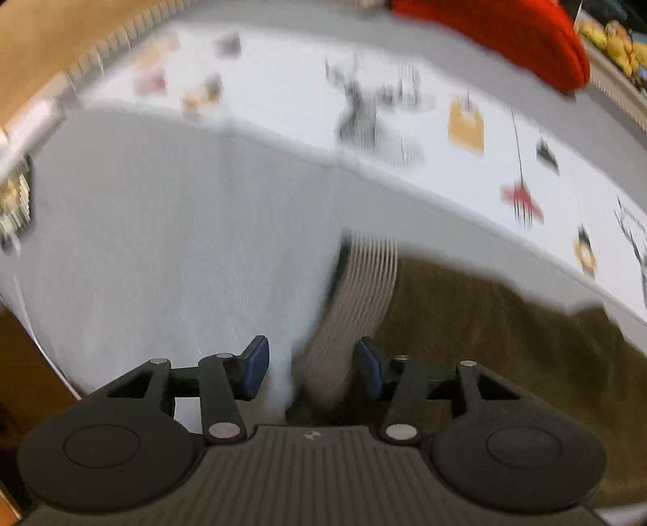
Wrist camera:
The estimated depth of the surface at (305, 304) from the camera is 10.6 inches.
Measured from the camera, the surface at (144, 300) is 10.3 inches away.
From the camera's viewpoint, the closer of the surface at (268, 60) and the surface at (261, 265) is the surface at (261, 265).
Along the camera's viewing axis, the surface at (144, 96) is 15.5 inches out.
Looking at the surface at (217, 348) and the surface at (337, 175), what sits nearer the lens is the surface at (217, 348).
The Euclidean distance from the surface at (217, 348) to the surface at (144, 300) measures 3.6 inches.
